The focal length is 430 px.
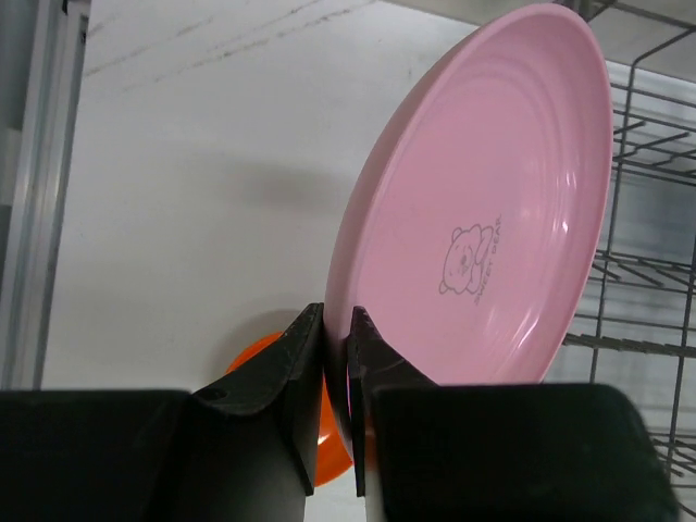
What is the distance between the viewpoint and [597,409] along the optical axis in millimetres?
33

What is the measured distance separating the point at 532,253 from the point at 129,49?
38.1 cm

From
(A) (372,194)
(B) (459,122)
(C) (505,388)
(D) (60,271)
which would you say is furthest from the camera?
(D) (60,271)

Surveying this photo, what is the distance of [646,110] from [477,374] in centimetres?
42.5

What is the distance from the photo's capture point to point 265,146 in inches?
15.76

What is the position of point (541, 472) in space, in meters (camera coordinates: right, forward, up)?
(0.013, 0.030, -0.015)

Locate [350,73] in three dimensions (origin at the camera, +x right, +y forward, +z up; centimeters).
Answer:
(0.0, 41.4, 18.9)

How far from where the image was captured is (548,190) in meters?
0.214

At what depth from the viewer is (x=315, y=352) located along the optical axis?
0.112 meters

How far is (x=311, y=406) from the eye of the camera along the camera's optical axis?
0.097 metres

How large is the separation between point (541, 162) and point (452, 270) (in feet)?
0.233

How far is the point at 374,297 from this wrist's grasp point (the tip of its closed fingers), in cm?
1.8

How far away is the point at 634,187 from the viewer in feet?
1.558

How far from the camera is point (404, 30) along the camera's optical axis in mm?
422

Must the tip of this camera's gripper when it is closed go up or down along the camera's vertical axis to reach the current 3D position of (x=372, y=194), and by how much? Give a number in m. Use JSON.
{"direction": "up", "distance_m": 0.035}

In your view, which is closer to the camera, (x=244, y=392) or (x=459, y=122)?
(x=244, y=392)

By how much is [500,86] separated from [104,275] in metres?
0.358

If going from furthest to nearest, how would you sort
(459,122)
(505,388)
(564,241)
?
(564,241) → (459,122) → (505,388)

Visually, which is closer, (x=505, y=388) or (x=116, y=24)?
(x=505, y=388)

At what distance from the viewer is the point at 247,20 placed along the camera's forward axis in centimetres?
39.5

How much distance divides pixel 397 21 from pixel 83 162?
1.065 feet

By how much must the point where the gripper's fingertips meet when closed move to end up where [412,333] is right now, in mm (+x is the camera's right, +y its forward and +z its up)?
(32, 33, -12)

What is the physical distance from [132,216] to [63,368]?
0.147m

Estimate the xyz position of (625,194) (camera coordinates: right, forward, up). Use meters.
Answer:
(0.309, 0.474, 0.082)

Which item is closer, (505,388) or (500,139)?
(505,388)

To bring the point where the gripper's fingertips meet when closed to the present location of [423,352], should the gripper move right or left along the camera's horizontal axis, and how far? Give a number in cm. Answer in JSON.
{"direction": "right", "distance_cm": 3.8}

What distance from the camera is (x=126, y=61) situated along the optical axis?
37.6cm
